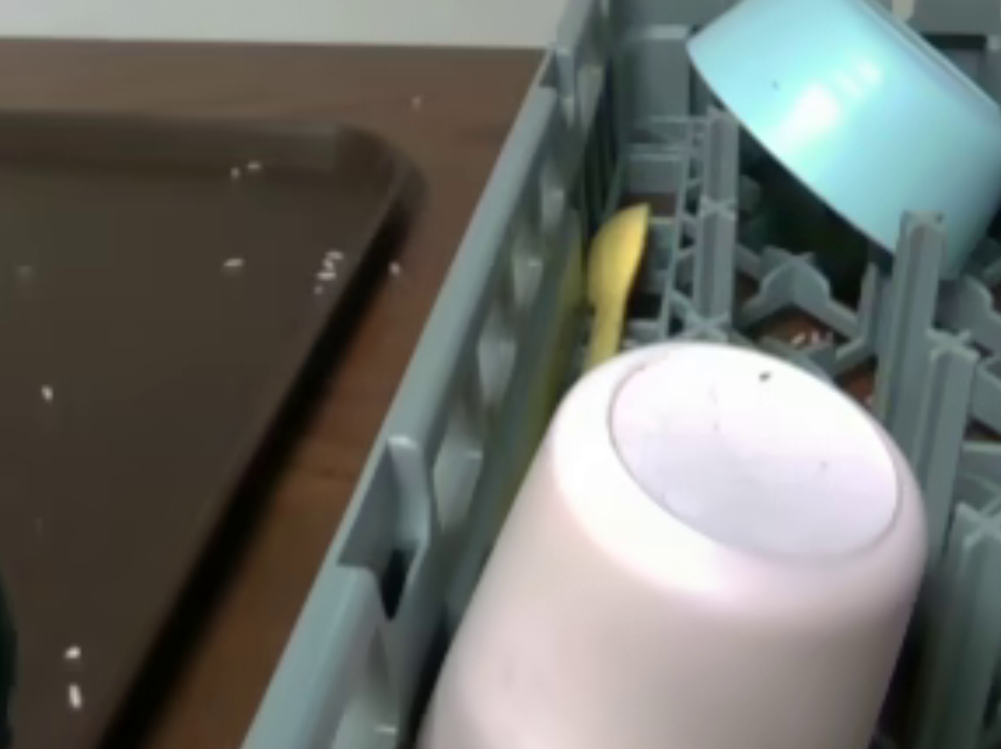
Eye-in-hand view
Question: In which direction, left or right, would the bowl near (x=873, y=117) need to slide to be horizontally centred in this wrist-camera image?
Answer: left

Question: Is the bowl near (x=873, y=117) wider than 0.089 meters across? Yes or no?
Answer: no

